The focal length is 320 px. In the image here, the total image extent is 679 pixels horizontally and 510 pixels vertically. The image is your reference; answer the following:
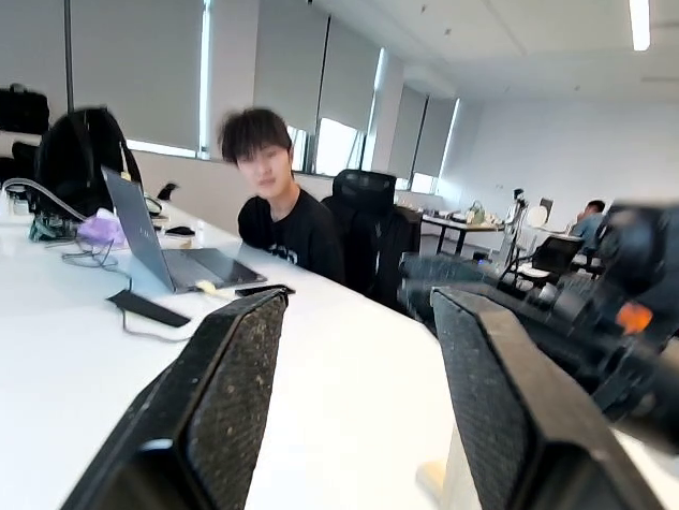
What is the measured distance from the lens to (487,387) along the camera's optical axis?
0.205ft

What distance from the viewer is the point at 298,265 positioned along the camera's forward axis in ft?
3.516

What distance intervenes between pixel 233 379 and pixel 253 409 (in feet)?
0.043

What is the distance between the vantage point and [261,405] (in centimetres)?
7.7

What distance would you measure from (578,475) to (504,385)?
1.6 centimetres

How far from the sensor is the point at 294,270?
105.7cm

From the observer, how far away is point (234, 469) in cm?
6.2

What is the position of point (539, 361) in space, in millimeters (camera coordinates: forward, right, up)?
(60, 38, -20)

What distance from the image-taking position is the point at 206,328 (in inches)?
2.81

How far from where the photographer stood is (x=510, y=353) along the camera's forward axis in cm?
6.1

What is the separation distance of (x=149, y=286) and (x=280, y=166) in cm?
46.7

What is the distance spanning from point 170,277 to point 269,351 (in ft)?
2.589

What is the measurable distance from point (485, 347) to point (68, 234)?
1278 millimetres

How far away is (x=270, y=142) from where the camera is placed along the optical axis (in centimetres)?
93.8

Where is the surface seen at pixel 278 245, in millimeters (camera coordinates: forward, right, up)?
(1080, -201, 30)

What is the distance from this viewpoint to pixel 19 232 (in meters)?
1.014

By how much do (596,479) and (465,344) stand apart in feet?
0.105

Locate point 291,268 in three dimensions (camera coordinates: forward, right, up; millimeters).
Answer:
(1064, -157, -47)
